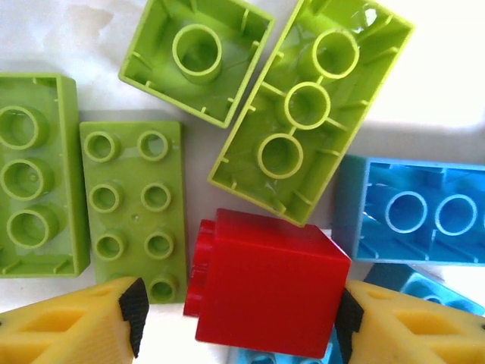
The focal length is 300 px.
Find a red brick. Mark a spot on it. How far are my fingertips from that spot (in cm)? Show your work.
Where the fingertips would meet: at (240, 293), depth ~ 9.4 cm
Red brick: at (265, 284), depth ~ 8.1 cm
Ahead = object depth - fingertip depth = 8.1 - 9.4 = -1.3 cm
Right of the fingertips ~ 0.7 cm
Down from the fingertips ~ -0.7 cm
Distance = sqrt(ahead**2 + right**2 + down**2) = sqrt((-1.3)**2 + 0.7**2 + (-0.7)**2) = 1.6 cm
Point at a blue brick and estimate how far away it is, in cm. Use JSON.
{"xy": [413, 212], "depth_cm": 9.3}
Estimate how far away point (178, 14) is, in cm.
8.8
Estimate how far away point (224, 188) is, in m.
0.09
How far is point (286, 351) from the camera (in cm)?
8.6
